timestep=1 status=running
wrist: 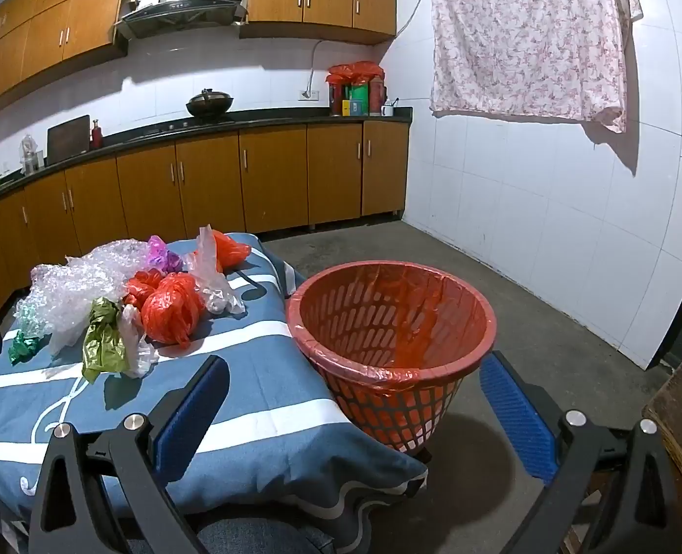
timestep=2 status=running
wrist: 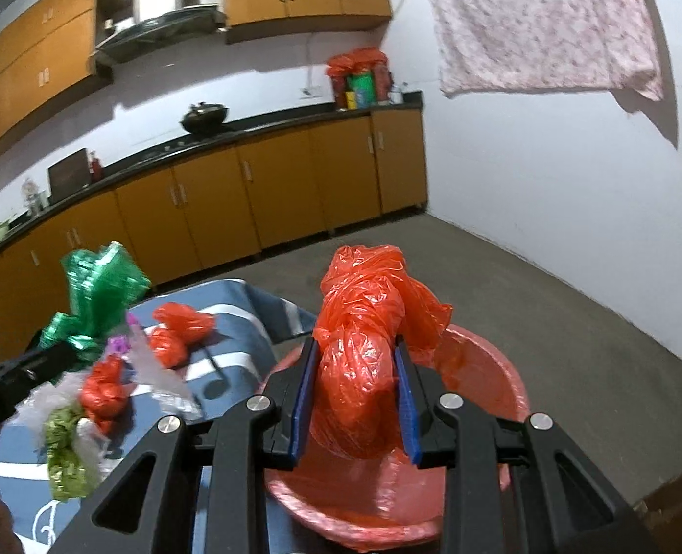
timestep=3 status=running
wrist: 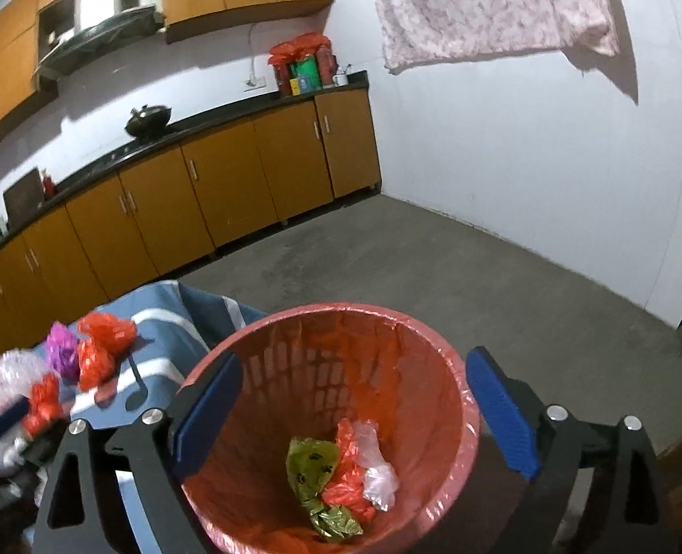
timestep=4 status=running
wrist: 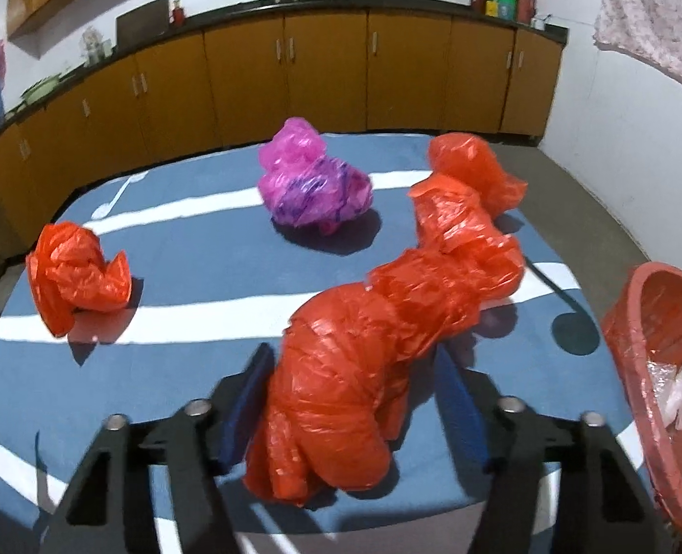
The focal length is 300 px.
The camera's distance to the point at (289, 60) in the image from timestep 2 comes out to 173 cm.
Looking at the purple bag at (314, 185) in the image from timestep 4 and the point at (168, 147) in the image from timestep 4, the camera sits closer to the purple bag at (314, 185) in the image from timestep 4.
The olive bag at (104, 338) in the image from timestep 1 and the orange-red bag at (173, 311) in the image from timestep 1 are 9 cm apart.
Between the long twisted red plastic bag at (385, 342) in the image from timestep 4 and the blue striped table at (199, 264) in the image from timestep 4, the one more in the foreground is the long twisted red plastic bag.
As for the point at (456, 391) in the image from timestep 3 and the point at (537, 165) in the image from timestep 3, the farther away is the point at (537, 165) in the image from timestep 3.
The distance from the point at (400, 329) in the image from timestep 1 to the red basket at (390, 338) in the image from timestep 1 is 3 cm.
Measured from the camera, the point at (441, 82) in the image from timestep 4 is 122 cm away.
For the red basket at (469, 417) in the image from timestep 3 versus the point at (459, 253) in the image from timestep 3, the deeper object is the point at (459, 253) in the image from timestep 3.
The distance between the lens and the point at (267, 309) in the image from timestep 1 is 38 cm.
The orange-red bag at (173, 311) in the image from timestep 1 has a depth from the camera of 29 cm.
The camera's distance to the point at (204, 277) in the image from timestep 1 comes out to 36 cm.
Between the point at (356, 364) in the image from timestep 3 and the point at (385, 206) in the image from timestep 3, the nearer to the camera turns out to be the point at (356, 364) in the image from timestep 3.
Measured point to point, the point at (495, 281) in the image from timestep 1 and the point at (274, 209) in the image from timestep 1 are 134 cm apart.
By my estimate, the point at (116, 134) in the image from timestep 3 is 143 cm from the camera.
